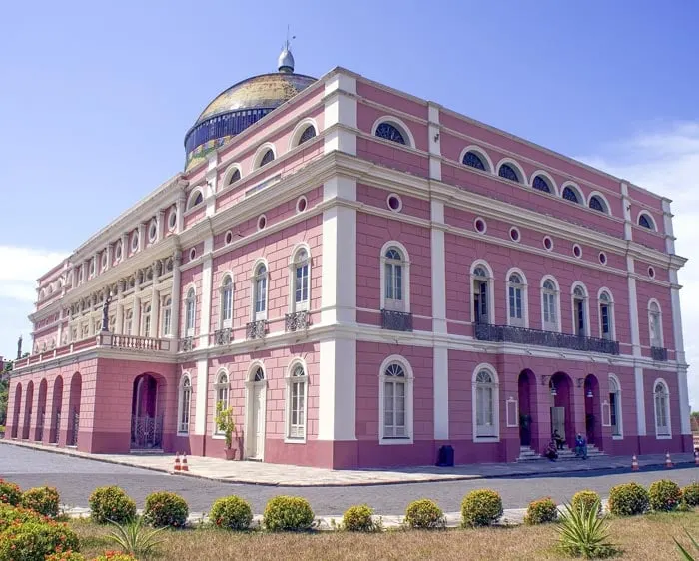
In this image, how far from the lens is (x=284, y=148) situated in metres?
24.2

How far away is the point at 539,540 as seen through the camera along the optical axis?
9.11 m

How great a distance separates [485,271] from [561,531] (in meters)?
16.6

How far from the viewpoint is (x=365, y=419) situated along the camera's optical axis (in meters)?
20.3

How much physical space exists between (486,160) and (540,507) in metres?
17.5

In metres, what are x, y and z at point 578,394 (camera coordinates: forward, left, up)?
(26.52, -9.06, -4.52)

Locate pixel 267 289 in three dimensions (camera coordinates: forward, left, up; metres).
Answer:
(23.91, 2.94, -0.34)

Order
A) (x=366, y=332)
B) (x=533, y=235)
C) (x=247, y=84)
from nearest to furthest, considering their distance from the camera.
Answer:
(x=366, y=332)
(x=533, y=235)
(x=247, y=84)

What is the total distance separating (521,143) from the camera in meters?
27.3

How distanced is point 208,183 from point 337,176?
10.0m

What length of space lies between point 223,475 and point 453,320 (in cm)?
964

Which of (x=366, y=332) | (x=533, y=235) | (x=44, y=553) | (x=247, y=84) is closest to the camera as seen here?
(x=44, y=553)

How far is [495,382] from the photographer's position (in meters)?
24.0

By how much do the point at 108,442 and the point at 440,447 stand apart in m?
14.2

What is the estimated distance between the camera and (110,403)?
2770cm

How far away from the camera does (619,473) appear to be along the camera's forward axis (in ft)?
66.3

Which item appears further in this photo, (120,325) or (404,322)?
(120,325)

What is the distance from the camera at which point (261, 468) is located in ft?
66.3

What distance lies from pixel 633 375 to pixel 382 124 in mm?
16533

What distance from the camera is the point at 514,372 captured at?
2412 centimetres

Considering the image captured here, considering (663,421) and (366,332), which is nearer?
(366,332)

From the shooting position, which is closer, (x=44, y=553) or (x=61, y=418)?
(x=44, y=553)

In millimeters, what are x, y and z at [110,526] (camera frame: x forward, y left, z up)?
(9633, 3436, -3536)
